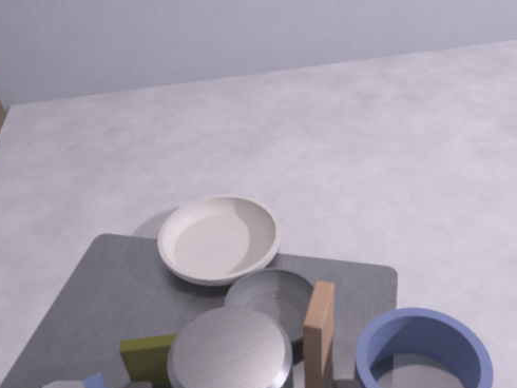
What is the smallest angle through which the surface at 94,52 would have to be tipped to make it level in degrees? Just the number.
90
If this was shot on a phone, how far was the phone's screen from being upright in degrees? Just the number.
39
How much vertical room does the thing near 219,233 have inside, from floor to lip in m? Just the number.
0.016
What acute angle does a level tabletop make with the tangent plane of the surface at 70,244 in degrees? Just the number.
0
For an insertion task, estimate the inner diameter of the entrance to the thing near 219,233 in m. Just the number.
0.110
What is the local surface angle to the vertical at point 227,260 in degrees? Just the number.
90
